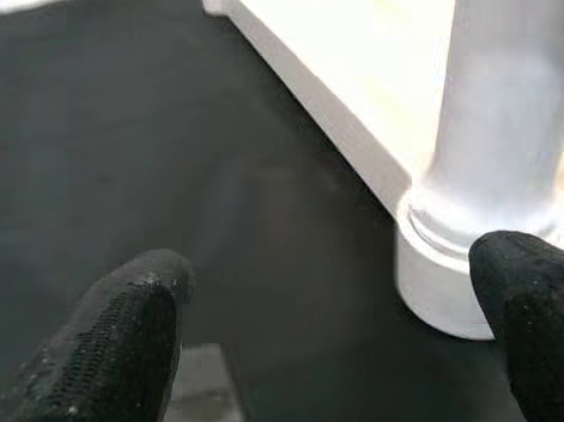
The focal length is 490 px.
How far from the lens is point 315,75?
267 mm

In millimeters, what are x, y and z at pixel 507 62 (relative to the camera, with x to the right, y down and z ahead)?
(53, -35, 112)

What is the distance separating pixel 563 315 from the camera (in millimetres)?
68

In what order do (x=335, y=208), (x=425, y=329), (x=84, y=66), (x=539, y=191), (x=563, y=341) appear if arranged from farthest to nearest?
(x=84, y=66) > (x=335, y=208) > (x=425, y=329) > (x=539, y=191) > (x=563, y=341)

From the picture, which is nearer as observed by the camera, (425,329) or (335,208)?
(425,329)

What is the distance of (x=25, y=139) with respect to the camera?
32.0 cm

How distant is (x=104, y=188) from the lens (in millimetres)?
272

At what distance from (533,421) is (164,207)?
208mm

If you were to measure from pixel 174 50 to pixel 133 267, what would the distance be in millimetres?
352

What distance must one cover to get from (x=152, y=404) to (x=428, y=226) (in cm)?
10.5

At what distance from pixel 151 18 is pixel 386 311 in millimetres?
393

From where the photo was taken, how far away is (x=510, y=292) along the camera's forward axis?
0.080 metres

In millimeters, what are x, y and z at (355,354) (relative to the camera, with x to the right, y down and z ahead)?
(27, 53, 178)

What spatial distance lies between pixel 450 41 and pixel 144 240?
0.168 metres

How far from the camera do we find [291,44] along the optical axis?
0.301m

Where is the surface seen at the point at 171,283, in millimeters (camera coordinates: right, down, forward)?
(-19, 12, 84)

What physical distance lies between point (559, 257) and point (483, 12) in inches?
2.44

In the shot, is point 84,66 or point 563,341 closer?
point 563,341

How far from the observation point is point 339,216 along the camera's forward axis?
0.776ft

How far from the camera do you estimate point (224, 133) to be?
0.301m

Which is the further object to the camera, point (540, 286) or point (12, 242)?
point (12, 242)

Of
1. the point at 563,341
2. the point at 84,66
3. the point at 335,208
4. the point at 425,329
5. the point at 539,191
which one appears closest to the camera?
the point at 563,341

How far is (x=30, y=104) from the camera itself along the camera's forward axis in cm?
35.7
